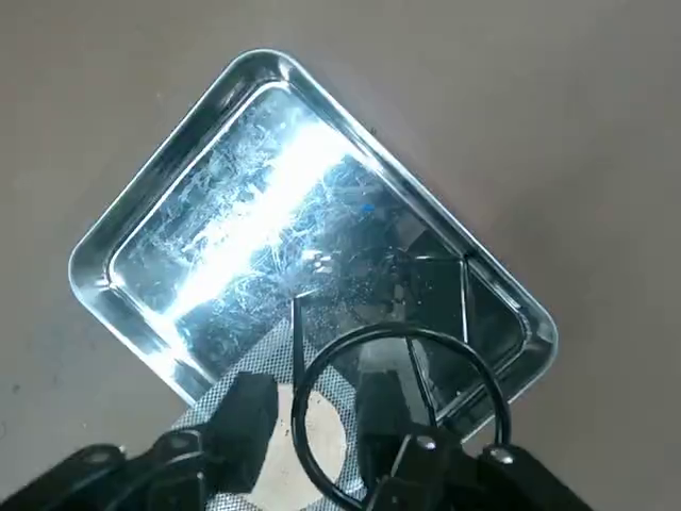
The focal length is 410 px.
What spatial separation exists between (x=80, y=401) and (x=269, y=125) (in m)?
0.242

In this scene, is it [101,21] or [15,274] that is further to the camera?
[15,274]

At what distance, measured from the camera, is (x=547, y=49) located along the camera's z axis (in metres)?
0.242

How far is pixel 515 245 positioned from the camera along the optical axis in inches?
10.22

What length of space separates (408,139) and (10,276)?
0.291 meters

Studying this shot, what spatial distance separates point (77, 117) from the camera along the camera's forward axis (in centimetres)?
27.0

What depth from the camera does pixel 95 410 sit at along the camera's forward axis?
299mm

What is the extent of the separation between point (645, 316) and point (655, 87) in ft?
0.457

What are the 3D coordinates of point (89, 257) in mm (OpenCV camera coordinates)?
(-166, -2, 267)

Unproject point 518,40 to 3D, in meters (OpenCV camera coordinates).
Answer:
(0.104, -0.130, 0.243)

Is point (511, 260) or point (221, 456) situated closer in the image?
point (221, 456)

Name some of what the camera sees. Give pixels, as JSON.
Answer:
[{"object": "mesh", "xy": [279, 356]}, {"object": "tripod", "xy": [484, 375]}]

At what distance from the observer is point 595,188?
251 millimetres

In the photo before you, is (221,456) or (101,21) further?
(101,21)

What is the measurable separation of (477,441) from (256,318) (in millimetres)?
171

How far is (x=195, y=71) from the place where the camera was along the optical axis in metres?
0.260

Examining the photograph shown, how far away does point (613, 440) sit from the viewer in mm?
273

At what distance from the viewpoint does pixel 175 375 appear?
273mm
